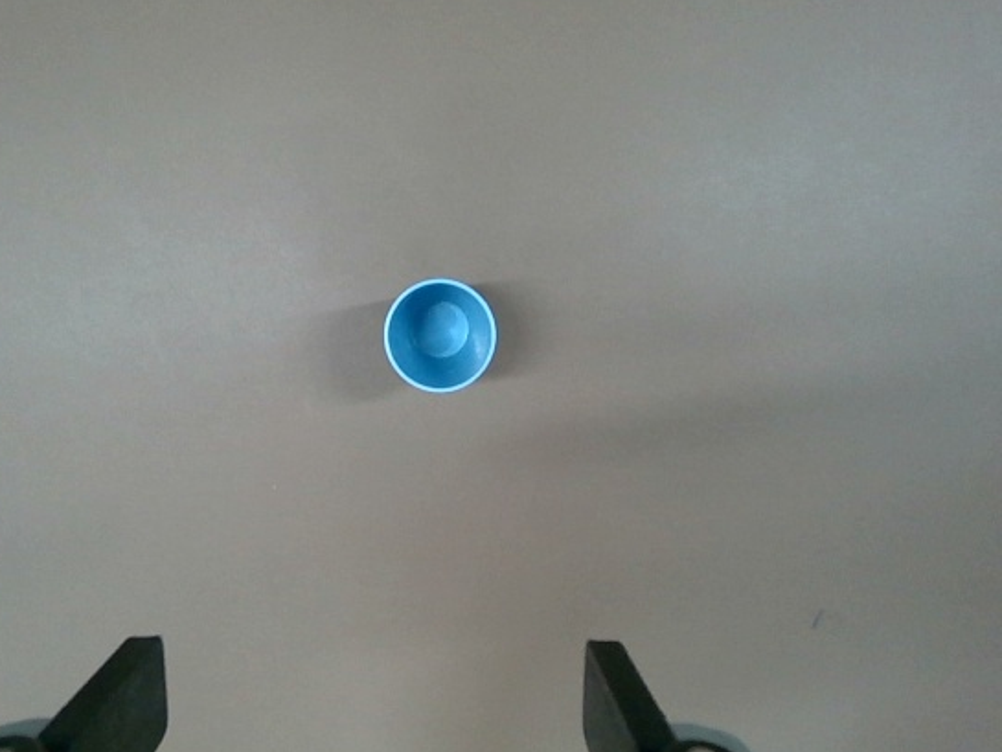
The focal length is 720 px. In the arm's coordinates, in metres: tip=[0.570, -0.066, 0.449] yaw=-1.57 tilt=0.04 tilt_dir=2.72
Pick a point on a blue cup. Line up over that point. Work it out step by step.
Blue cup: pixel (440, 324)
Spot straight below the gripper: (415, 424)
Gap right in the picture ≈ 0.023 m
Gap up in the picture ≈ 0.084 m
Picture right, in the arm's axes = (cos(yaw), sin(yaw)) = (cos(-1.57), sin(-1.57)) = (0.001, -1.000)
Picture up, in the arm's axes = (-sin(yaw), cos(yaw)) = (1.000, 0.001)
Move = gap right × picture right + gap up × picture up = 0.023 × (0.001, -1.000) + 0.084 × (1.000, 0.001) = (0.084, -0.023) m
Target = tip + move = (0.570, -0.066) + (0.084, -0.023) = (0.654, -0.089) m
Distance to move = √(0.084² + (-0.023)²) = 0.087 m
Lined up before moving (within 0.02 m)? 0.087 ≥ 0.02, so no
